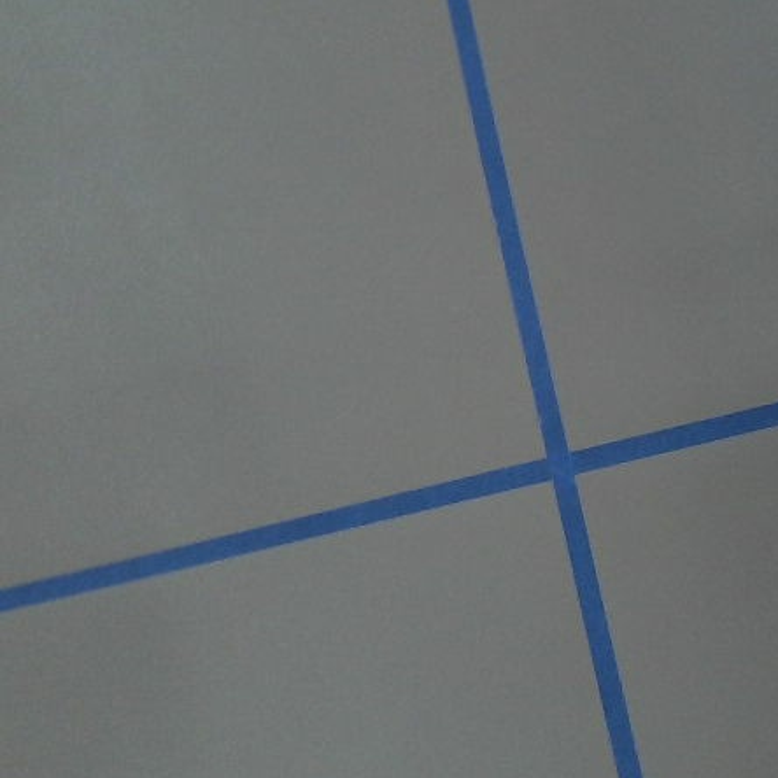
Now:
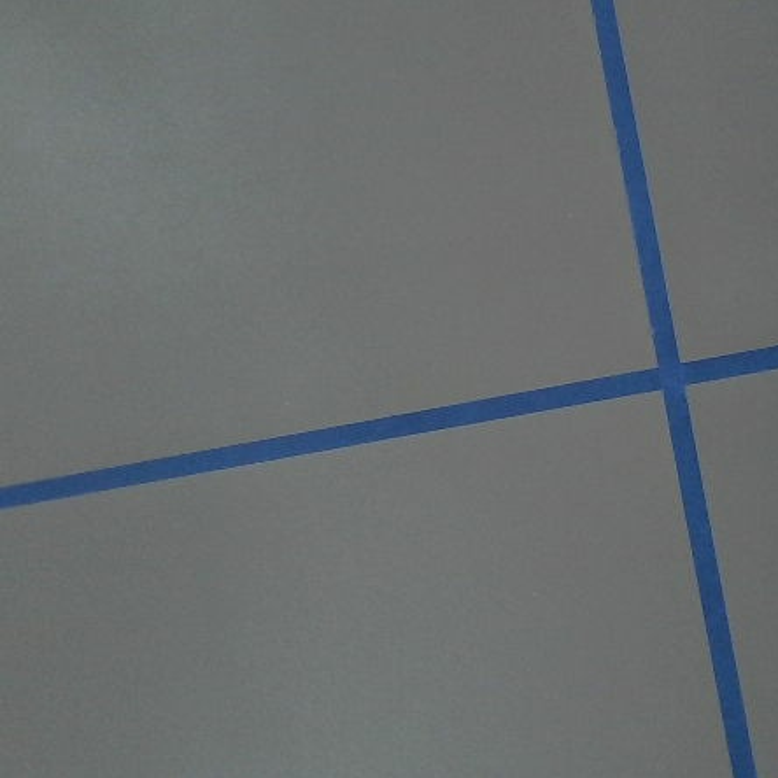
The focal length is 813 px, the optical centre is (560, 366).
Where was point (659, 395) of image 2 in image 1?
[549, 486]
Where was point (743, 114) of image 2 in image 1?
[618, 203]
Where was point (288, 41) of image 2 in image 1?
[166, 147]
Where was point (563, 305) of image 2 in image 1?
[449, 400]
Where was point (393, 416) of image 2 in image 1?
[281, 521]
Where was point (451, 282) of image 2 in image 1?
[336, 382]
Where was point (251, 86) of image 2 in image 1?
[130, 194]
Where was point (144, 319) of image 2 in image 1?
[24, 434]
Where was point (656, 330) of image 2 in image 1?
[543, 420]
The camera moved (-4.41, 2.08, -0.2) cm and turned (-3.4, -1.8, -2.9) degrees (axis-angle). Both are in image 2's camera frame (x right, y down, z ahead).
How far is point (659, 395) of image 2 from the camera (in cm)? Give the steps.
In image 1: (549, 486)
Lens distortion: small
Without the rotation = (549, 486) rotated by (3.4, 1.8, 2.9) degrees = (570, 437)
Parallax in x = 570 − 659 = -89 px
Pixels from centre = 570 − 560 = 10 px
Depth = (focal length × move right − pixels from centre × move ahead) ÷ parallax = (813 × (-4.41) − 10 × (-0.2)) ÷ (-89) = (-3585.33 − (-2)) ÷ (-89) = -3583.33 ÷ (-89) = 40.3 cm
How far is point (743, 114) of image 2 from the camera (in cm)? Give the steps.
In image 1: (618, 203)
Lens distortion: small
Without the rotation = (618, 203) rotated by (3.4, 1.8, 2.9) degrees = (654, 155)
Parallax in x = 654 − 743 = -89 px
Pixels from centre = 654 − 560 = 94 px
Depth = (focal length × move right − pixels from centre × move ahead) ÷ parallax = (813 × (-4.41) − 94 × (-0.2)) ÷ (-89) = (-3585.33 − (-18.8)) ÷ (-89) = -3566.53 ÷ (-89) = 40.1 cm
